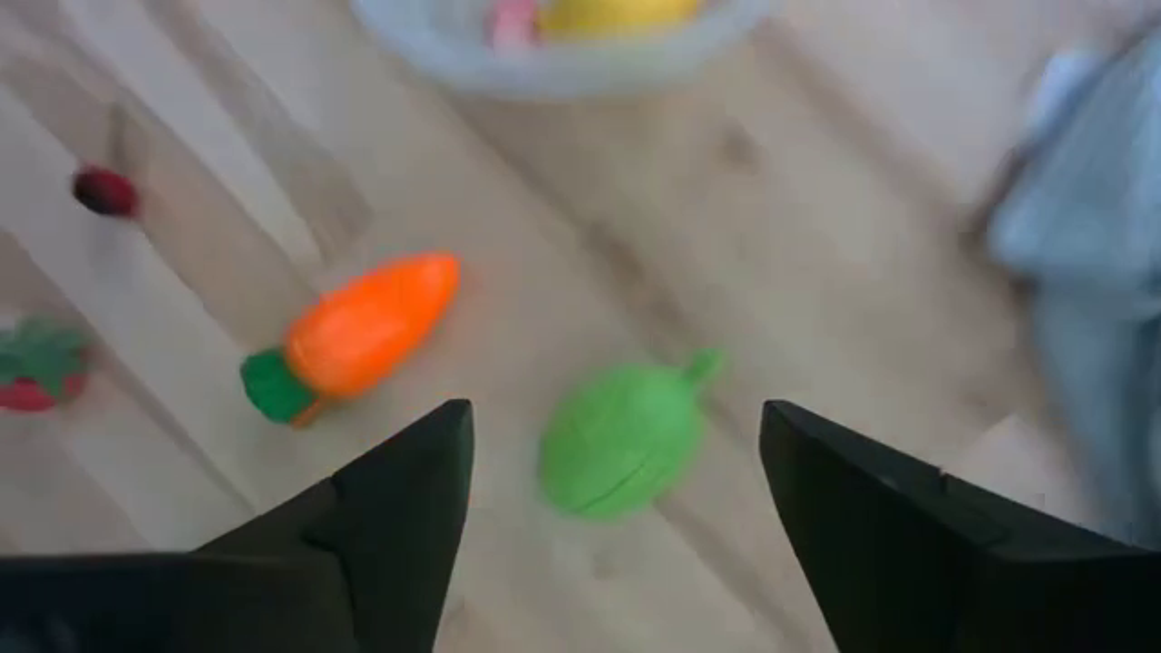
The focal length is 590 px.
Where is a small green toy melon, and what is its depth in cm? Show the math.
Position in the image: (623, 436)
Edges: (541, 457), (703, 425)
Size in pixels = sqrt((703 - 541)^2 + (457 - 425)^2) = 165 px
Physical size ≈ 6.2 cm
Distance = focal length * physical size / size in pixels = 590 * 6.2 / 165 = 22.2 cm
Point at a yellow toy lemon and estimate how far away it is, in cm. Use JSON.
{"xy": [599, 26], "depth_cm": 20.2}
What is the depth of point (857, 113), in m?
0.24
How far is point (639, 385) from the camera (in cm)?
20.8
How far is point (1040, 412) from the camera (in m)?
0.23
